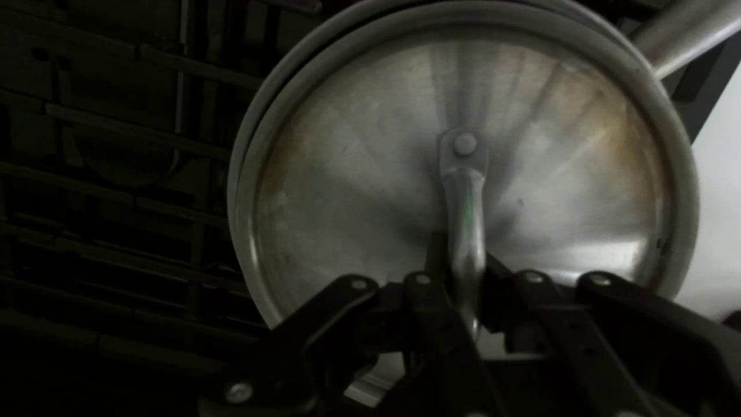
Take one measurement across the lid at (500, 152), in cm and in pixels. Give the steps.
Real size ≈ 17.8 cm
Edges: (239, 172), (687, 138)
Size in the image = sqrt((687 - 239)^2 + (172 - 138)^2) = 449 px
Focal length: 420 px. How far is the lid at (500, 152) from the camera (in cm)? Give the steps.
Distance from the camera = focal length * real size / size in the image = 420 * 17.8 / 449 = 16.7 cm
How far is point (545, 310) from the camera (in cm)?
10.6
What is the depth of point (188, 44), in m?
0.285
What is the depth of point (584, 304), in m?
0.118
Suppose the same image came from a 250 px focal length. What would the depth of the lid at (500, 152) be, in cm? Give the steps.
Distance from the camera = focal length * real size / size in the image = 250 * 17.8 / 449 = 9.9 cm
